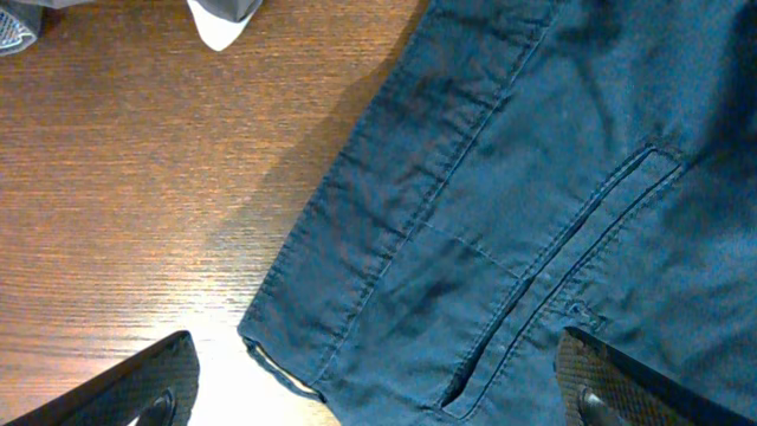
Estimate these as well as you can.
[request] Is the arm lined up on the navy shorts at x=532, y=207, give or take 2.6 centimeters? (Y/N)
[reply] N
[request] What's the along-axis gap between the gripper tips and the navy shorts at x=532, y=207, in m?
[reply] 0.073 meters
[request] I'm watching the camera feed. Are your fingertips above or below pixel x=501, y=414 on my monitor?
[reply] above
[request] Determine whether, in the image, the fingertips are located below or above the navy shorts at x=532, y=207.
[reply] below
